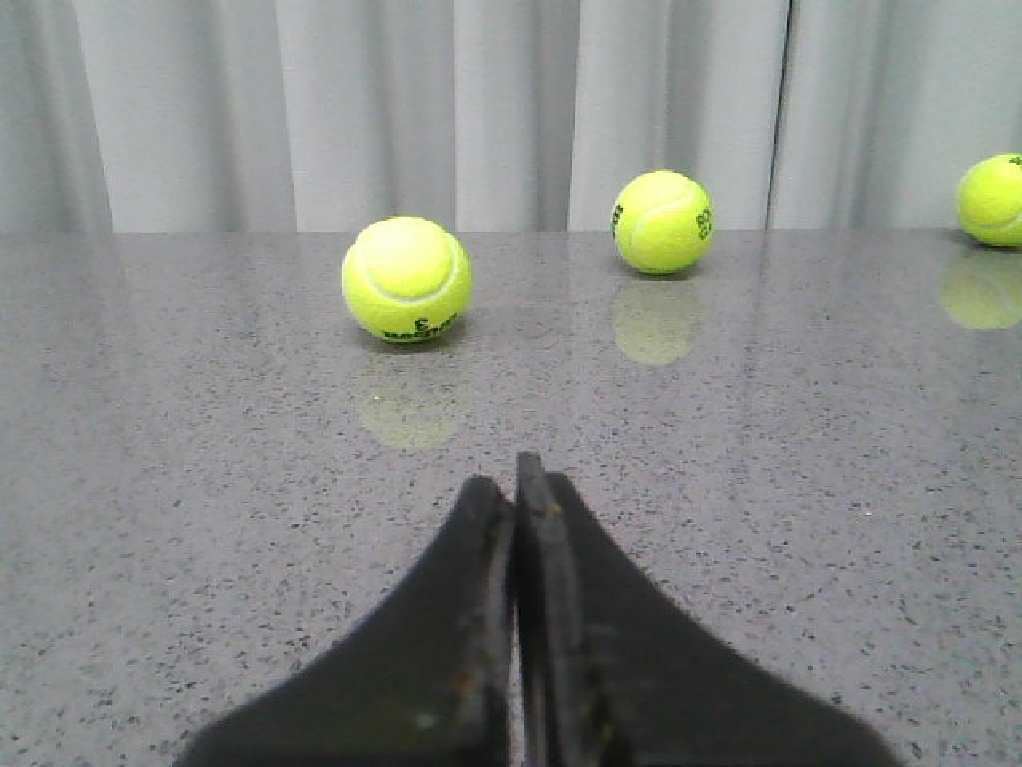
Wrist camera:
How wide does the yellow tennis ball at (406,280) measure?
About 6.9 centimetres, judging by the image.
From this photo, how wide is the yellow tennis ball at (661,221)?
Maybe 6.5 centimetres.
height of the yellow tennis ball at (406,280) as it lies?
Its top is 6.6 centimetres up.
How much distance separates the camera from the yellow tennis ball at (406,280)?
Looks like 40.0 centimetres.
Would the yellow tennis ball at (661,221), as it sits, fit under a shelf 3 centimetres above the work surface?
No
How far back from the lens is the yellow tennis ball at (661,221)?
Close to 50.7 centimetres.
